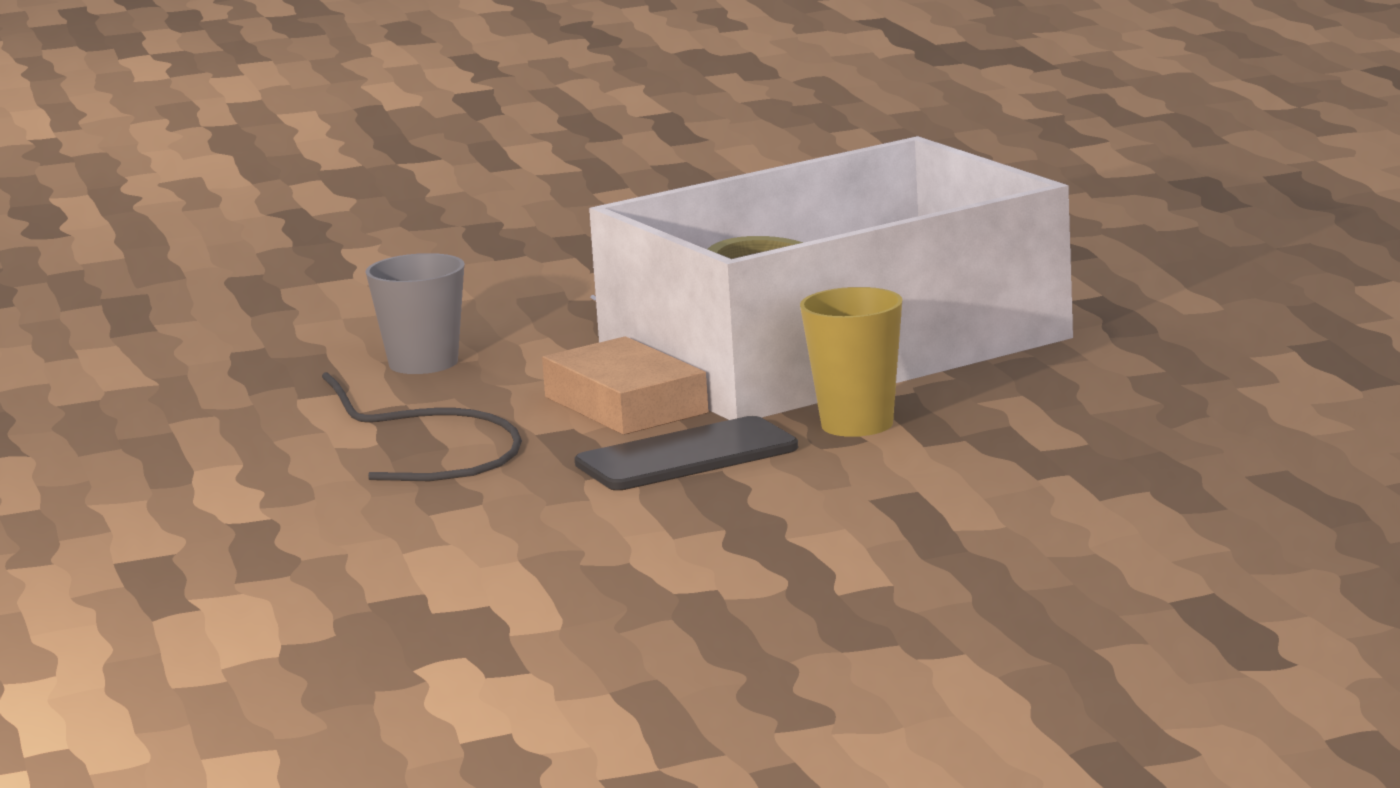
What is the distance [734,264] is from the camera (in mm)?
2627

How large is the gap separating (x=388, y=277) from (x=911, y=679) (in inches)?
31.00

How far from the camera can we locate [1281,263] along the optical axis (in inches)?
116.31

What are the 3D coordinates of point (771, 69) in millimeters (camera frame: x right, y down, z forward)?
(71, -324, 3688)

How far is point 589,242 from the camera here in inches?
123.40

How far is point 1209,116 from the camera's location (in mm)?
3407

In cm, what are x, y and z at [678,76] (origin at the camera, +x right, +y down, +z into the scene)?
(-2.1, -31.7, 368.4)

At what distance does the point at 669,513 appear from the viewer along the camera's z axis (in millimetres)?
2494

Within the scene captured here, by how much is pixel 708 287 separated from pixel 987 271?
0.227m

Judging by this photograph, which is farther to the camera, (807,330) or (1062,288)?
(1062,288)

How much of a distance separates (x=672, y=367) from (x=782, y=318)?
0.301ft

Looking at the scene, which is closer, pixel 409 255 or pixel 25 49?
pixel 409 255

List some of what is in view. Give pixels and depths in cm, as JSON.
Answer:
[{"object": "box", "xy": [625, 385], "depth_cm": 265.7}, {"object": "phone", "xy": [685, 452], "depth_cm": 258.5}]

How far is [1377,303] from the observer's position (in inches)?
111.78

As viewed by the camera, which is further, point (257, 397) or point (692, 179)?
point (692, 179)

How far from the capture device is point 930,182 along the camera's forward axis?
9.559 feet

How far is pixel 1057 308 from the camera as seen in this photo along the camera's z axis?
9.152 feet

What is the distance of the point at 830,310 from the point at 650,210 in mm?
223
